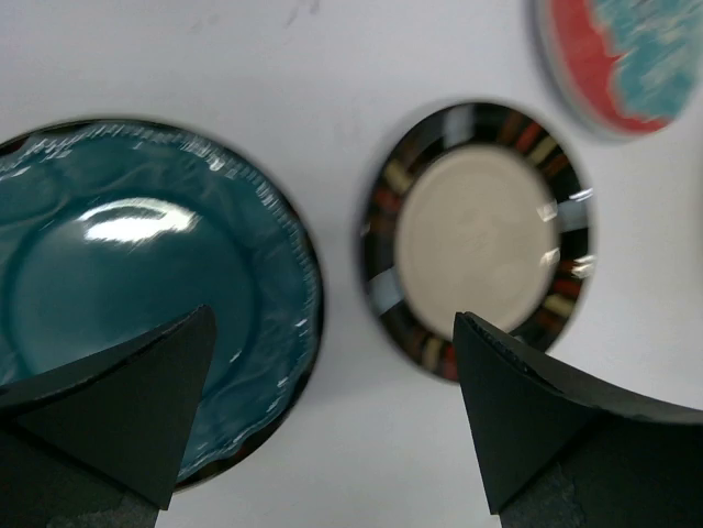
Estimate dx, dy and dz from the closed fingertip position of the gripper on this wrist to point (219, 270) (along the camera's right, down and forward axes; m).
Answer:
(-0.075, -0.016, 0.117)

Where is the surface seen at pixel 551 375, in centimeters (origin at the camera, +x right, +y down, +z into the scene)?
(4.2, 2.3, 8.9)

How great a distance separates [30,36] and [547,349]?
16.58 inches

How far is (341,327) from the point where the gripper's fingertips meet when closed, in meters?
0.172

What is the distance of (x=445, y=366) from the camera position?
33.1cm

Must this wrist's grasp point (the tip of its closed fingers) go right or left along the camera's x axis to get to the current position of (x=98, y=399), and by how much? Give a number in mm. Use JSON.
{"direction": "left", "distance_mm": 43}

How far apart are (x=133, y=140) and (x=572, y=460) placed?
0.245 m

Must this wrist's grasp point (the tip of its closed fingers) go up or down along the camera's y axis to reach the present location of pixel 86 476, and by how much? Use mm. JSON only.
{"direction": "down", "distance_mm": 22}

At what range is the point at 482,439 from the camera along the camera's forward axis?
0.119 metres

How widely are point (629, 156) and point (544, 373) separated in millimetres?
434

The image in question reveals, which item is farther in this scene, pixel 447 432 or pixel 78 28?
pixel 447 432

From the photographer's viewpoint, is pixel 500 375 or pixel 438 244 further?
pixel 438 244

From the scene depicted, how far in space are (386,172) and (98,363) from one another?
23.4 centimetres

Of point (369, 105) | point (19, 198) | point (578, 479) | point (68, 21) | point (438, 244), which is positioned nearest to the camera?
point (578, 479)

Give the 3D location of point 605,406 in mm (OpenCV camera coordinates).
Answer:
(42, 23, 71)

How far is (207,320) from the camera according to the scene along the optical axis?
0.469ft

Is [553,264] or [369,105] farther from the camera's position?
[553,264]

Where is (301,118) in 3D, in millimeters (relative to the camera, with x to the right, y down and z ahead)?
(-33, -103, 297)

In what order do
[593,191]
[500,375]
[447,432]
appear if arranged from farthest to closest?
[593,191], [447,432], [500,375]

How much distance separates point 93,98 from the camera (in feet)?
0.816

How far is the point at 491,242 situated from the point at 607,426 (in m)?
0.310

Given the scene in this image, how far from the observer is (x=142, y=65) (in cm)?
25.7

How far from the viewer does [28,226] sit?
22.5 centimetres

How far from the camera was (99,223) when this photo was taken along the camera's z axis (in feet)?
0.790

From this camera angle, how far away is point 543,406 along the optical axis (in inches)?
3.20

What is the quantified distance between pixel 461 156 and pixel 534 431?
281 mm

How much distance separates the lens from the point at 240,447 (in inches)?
10.58
